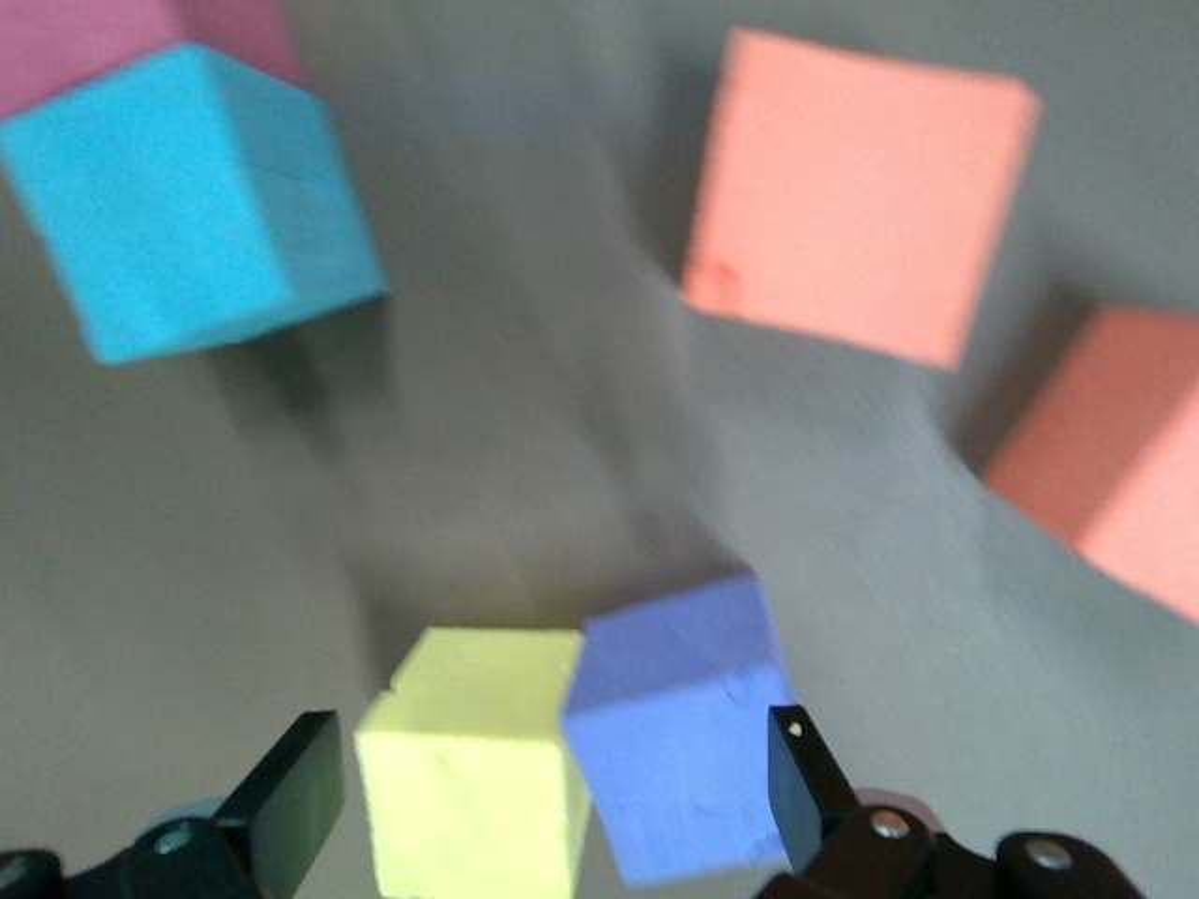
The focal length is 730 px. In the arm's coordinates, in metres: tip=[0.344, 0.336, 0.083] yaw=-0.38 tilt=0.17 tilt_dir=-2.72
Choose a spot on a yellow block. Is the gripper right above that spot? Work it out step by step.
Yellow block: pixel (471, 780)
Going straight down, the gripper lands at: (600, 565)
Gap right in the picture ≈ -0.029 m
Gap up in the picture ≈ -0.040 m
Picture right, in the arm's axes = (cos(yaw), sin(yaw)) = (cos(-0.38), sin(-0.38)) = (0.929, -0.371)
Picture up, in the arm's axes = (-sin(yaw), cos(yaw)) = (0.371, 0.929)
Move = gap right × picture right + gap up × picture up = -0.029 × (0.929, -0.371) + (-0.040) × (0.371, 0.929) = (-0.042, -0.026) m
Target = tip + move = (0.344, 0.336) + (-0.042, -0.026) = (0.302, 0.310) m
Distance to move = √((-0.042)² + (-0.026)²) = 0.049 m
Lined up (within 0.02 m)? 0.049 ≥ 0.02, so no
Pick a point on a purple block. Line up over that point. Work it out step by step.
Purple block: pixel (675, 751)
Going straight down, the gripper lands at: (600, 565)
Gap right in the picture ≈ 0.028 m
Gap up in the picture ≈ -0.029 m
Picture right, in the arm's axes = (cos(yaw), sin(yaw)) = (cos(-0.38), sin(-0.38)) = (0.929, -0.371)
Picture up, in the arm's axes = (-sin(yaw), cos(yaw)) = (0.371, 0.929)
Move = gap right × picture right + gap up × picture up = 0.028 × (0.929, -0.371) + (-0.029) × (0.371, 0.929) = (0.015, -0.037) m
Target = tip + move = (0.344, 0.336) + (0.015, -0.037) = (0.359, 0.299) m
Distance to move = √(0.015² + (-0.037)²) = 0.040 m
Lined up before the move (within 0.02 m)? 0.040 ≥ 0.02, so no
